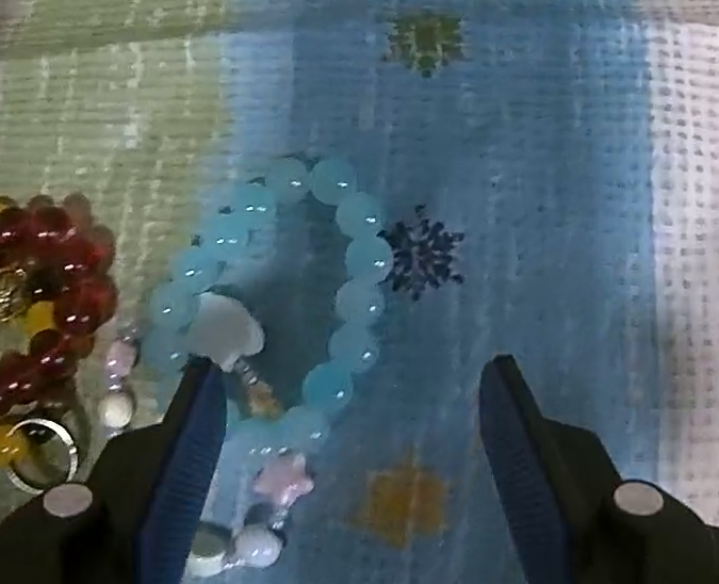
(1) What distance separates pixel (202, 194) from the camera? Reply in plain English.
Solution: Pixel (202, 194) sits 17.1 cm from the camera.
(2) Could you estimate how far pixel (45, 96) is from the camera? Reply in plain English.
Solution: From where the picture was taken, pixel (45, 96) is about 18.7 cm away.
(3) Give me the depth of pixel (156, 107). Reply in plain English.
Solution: The distance from the camera to pixel (156, 107) is 17.8 cm.
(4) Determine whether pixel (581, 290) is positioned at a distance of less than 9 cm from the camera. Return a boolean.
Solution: false
